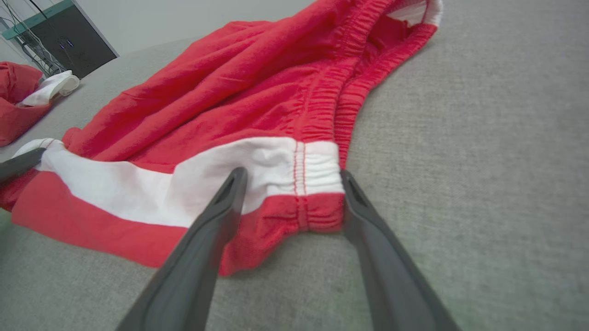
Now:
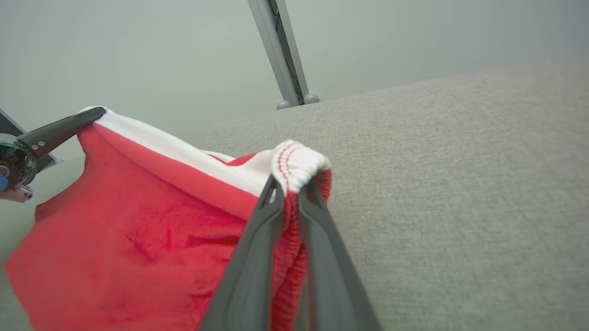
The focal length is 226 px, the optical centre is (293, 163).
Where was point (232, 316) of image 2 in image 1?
on the gripper
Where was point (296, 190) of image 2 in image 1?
moved
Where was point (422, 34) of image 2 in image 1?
out of view
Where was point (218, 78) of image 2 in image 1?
out of view
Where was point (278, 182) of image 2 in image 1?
moved
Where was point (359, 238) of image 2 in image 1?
[533, 79]
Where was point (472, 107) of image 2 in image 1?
out of view
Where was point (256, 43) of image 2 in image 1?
out of view
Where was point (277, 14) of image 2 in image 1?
out of view
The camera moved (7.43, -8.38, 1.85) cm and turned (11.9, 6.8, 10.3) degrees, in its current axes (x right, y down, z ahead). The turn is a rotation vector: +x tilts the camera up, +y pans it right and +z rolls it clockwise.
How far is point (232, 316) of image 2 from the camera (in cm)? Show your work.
In image 1: it moves with the camera, so can't triangulate
Depth by eye: about 5.0 cm
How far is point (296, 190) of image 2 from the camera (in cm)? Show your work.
In image 1: it moved, so can't triangulate
Depth by eye: about 8.4 cm
